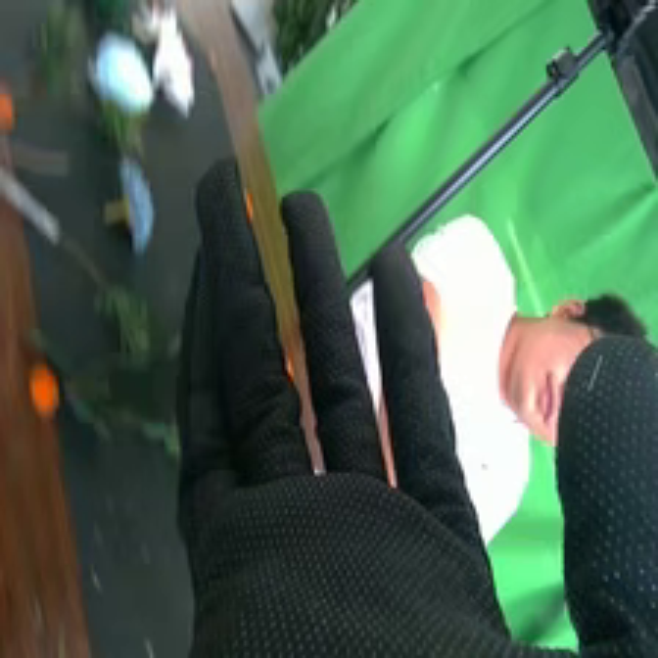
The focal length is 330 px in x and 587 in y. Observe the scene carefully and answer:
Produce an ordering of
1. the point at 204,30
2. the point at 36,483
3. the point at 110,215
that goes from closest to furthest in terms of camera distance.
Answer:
the point at 36,483 < the point at 110,215 < the point at 204,30

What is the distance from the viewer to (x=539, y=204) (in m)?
1.13

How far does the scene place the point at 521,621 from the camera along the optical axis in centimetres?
118.9

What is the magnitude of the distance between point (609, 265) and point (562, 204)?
18.4 cm

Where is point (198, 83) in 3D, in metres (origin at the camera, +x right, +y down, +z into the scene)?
(-0.172, -0.175, 0.423)

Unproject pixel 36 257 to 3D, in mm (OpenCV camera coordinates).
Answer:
(-166, -22, 185)

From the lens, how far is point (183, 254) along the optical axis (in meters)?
0.30

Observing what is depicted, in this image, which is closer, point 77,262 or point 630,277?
point 77,262

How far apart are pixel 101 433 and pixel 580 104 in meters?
1.38

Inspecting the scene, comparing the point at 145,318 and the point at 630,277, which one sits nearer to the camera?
the point at 145,318

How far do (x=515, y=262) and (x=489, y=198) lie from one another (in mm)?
160

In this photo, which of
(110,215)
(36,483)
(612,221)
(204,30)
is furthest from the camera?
(612,221)

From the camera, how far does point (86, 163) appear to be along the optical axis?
23.2cm

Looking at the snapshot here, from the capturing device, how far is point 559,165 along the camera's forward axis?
3.620ft

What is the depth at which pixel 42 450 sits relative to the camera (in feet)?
0.54

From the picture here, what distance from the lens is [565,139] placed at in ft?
3.60

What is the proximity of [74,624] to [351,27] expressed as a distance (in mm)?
1525

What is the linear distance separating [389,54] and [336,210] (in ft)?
1.37

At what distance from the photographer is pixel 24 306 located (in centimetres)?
17.3

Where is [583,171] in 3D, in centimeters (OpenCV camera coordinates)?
(82.7, -28.7, 108.4)

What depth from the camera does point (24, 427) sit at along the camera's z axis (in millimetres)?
159

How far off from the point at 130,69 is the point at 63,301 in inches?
4.80
